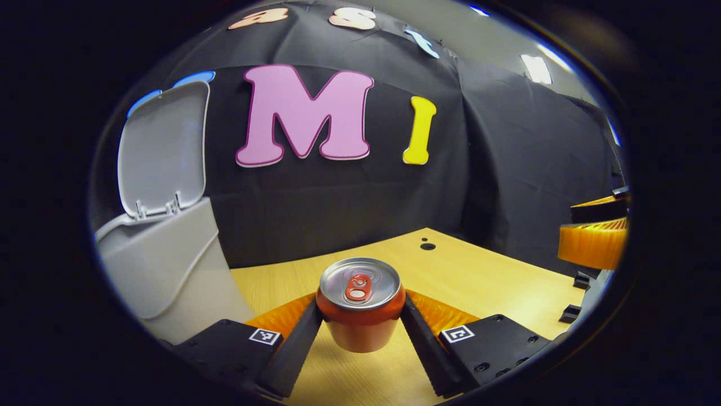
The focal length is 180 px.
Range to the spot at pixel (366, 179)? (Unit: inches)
Approximately 21.4 in.

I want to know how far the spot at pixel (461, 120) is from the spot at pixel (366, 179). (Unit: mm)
Approximately 589 mm.

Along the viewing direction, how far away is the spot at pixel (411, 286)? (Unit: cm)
Approximately 39.4 cm.

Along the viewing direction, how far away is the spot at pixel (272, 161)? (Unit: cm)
Approximately 38.3 cm.

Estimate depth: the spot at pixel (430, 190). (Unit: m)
Approximately 0.704 m.

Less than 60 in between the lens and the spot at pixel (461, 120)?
Yes.

